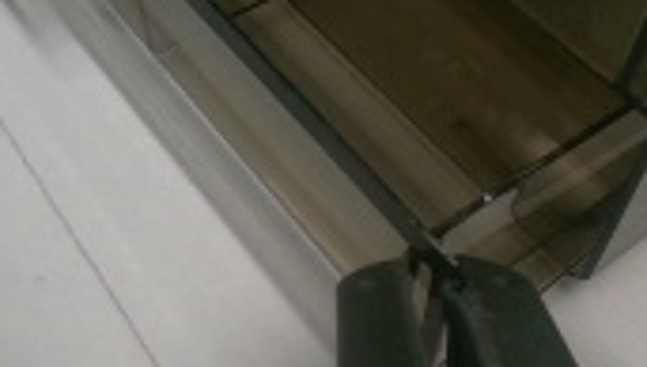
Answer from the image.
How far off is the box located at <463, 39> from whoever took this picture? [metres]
About 0.160 metres.
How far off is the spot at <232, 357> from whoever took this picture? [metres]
About 0.123 metres.
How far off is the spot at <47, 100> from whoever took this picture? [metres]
About 0.154 metres.
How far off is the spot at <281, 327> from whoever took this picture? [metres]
About 0.126 metres.
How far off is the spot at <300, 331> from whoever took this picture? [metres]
About 0.126 metres.
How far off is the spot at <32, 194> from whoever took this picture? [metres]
About 0.141 metres.
